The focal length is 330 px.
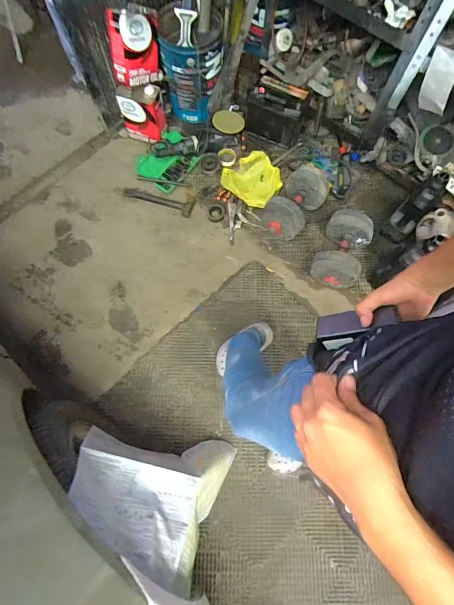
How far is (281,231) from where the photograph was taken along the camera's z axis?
138.0 cm

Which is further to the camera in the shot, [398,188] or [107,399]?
[398,188]

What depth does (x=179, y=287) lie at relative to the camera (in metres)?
1.41

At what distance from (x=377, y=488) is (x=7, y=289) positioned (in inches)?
59.99

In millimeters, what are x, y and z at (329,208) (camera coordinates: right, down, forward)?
(473, -434, 1521)

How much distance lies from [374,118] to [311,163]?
0.30 metres

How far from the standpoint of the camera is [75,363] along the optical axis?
128.1 centimetres

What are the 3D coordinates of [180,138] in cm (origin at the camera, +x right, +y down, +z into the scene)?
(-22.0, -77.8, 155.5)

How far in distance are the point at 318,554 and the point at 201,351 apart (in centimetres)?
80.8

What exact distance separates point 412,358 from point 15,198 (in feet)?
5.72

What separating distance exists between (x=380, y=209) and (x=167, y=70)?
1147 mm

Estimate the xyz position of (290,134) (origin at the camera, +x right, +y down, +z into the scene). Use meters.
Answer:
(0.307, -0.818, 1.602)

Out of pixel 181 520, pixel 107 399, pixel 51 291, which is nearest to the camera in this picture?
pixel 181 520

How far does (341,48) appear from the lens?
4.671 feet

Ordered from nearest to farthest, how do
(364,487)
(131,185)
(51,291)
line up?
1. (364,487)
2. (51,291)
3. (131,185)

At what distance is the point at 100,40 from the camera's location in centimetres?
127.4

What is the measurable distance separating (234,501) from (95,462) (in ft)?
1.95

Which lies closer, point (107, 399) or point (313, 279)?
point (107, 399)

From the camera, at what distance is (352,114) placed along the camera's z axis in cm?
149.6

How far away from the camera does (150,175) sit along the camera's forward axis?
151.6 cm

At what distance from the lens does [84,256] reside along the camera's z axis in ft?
4.74

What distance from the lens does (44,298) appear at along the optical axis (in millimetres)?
1372

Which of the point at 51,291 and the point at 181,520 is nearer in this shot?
the point at 181,520
